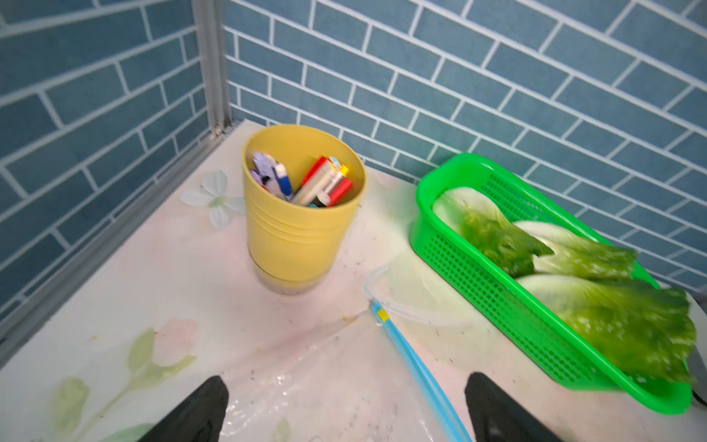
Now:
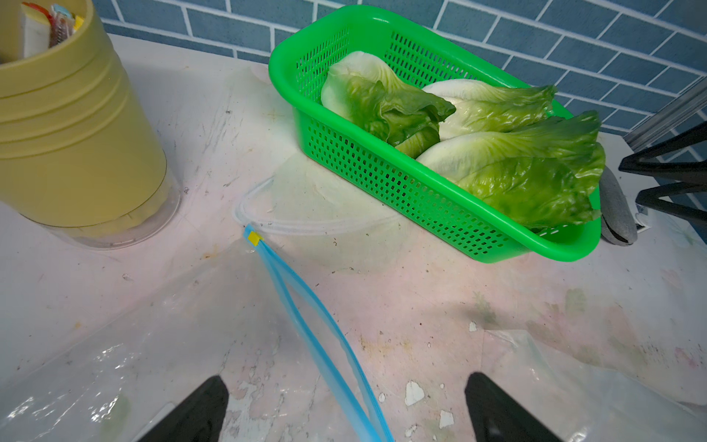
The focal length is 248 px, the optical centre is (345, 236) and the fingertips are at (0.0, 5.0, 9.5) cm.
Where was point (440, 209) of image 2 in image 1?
[535, 331]
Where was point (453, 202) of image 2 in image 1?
[552, 330]
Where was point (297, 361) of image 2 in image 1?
[410, 432]
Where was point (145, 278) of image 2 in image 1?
[302, 324]
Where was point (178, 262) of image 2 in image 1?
[324, 318]
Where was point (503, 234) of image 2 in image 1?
[597, 370]
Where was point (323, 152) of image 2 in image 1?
[435, 257]
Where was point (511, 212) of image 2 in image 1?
[606, 353]
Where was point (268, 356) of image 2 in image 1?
[387, 420]
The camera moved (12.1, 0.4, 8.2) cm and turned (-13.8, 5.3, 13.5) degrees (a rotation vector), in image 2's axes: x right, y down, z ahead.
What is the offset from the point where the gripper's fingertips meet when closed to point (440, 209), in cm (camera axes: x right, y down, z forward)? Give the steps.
In image 1: (535, 331)
Lens distortion: small
With the camera's turn undone = (535, 331) rotated by (13.8, -5.3, -13.5) degrees = (503, 225)
Disparity in x = 503 - 440 = 63 px
Pixels from centre = 503 - 345 = 158 px
Depth = (focal length · move right - pixels from centre · move ahead) / disparity = (248 · 12.1 - 158 · 8.2) / 63 = (3000.8 - 1295.6) / 63 = 1705.2 / 63 = 27.1 cm
Right of the camera ≈ 10.3 cm
Down from the camera ≈ -2.7 cm
Offset = (right, down, depth) - fingertips = (10.3, -2.7, 27.1) - (0.0, 5.0, 9.5) = (10.3, -7.7, 17.6) cm
Between the fingers? no
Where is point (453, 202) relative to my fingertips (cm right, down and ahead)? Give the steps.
In image 1: (552, 330)
Lens distortion: small
With the camera's turn undone = (552, 330) rotated by (13.8, -5.3, -13.5) degrees = (517, 221)
Disparity in x = 517 - 453 = 64 px
Pixels from centre = 517 - 345 = 172 px
Depth = (focal length · move right - pixels from centre · move ahead) / disparity = (248 · 12.1 - 172 · 8.2) / 64 = (3000.8 - 1410.4) / 64 = 1590.4 / 64 = 24.9 cm
Right of the camera ≈ 10.8 cm
Down from the camera ≈ -3.1 cm
Offset = (right, down, depth) - fingertips = (10.8, -3.1, 24.9) - (0.0, 5.0, 9.5) = (10.8, -8.1, 15.4) cm
Between the fingers? no
